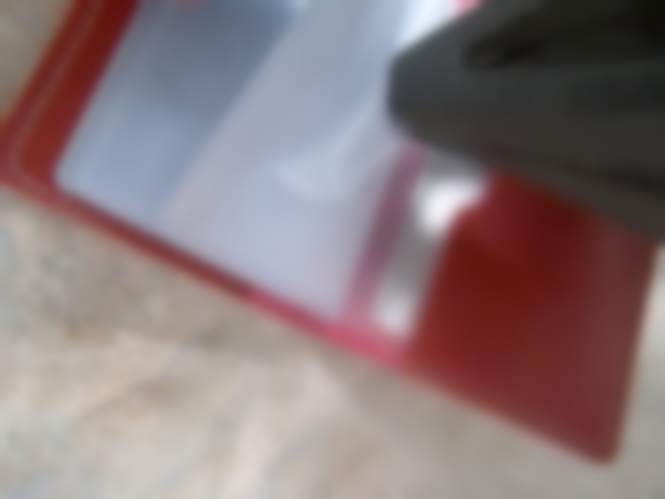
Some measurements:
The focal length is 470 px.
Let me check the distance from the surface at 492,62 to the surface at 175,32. 7 cm
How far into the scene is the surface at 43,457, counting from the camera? 9 cm
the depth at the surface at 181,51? 10 cm
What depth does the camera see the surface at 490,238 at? 11 cm
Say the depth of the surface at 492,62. 10 cm
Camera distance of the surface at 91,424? 10 cm
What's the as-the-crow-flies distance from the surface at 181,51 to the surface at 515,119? 7 cm
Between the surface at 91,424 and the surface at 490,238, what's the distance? 10 cm
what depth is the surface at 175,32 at 10 cm
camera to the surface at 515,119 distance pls 8 cm
